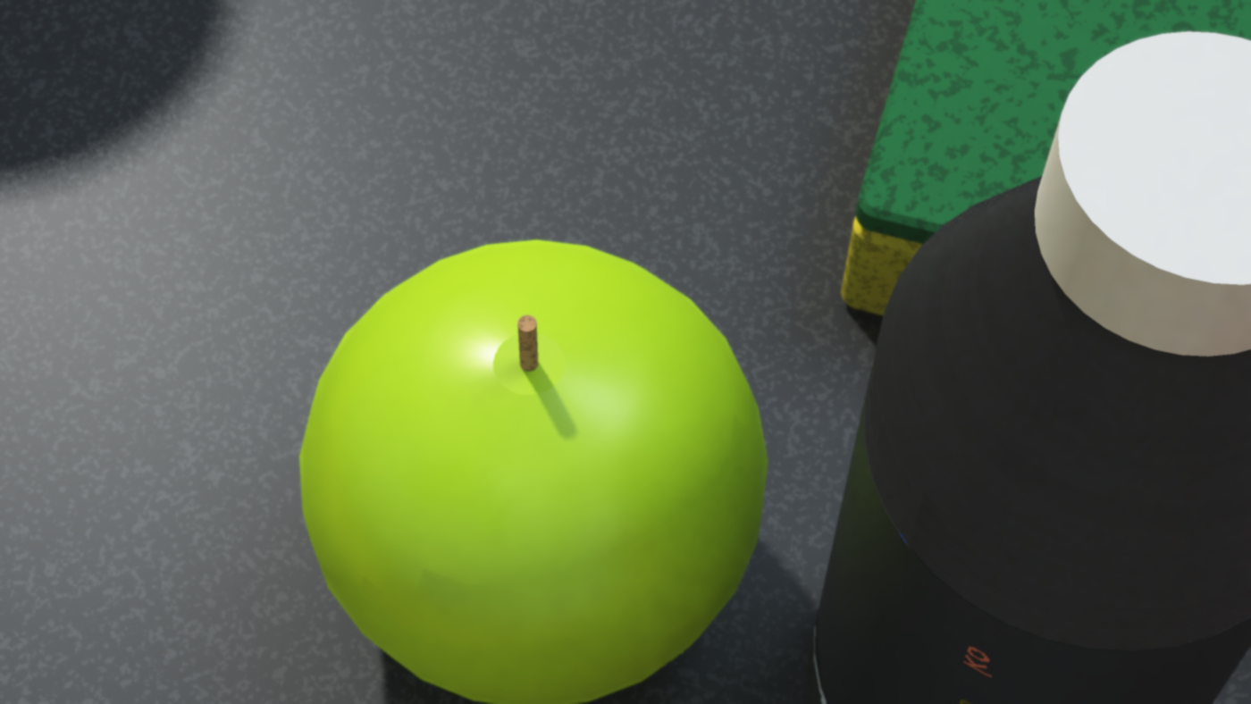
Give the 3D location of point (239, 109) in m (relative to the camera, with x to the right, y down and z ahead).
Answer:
(-0.069, -0.043, 0.382)

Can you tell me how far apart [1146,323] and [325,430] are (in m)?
0.13

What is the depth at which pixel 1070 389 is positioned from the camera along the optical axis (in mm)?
220

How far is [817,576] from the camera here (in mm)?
336

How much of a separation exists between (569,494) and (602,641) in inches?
0.88

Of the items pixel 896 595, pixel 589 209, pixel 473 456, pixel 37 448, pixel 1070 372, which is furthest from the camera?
pixel 589 209

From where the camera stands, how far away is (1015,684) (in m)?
0.25

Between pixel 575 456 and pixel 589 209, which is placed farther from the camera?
pixel 589 209

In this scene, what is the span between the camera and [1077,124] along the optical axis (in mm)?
209

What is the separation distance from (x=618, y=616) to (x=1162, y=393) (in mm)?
93

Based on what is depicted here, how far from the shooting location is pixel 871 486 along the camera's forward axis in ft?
0.83

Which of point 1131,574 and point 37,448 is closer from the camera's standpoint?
point 1131,574

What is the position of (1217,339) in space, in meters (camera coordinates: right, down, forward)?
(0.057, -0.001, 0.208)

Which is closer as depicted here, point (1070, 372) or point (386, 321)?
point (1070, 372)

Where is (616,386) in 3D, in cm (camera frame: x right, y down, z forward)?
(-0.1, 0.5, 28.4)

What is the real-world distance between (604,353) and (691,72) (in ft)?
0.37

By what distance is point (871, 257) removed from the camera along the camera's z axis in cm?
34.6

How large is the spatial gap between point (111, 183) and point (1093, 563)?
0.21 meters

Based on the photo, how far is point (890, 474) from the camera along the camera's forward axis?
0.801ft

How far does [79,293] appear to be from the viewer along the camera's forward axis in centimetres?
36.2

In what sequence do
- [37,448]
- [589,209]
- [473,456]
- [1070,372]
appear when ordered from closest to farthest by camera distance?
[1070,372], [473,456], [37,448], [589,209]

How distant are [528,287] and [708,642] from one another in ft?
0.23

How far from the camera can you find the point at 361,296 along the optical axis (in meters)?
0.36
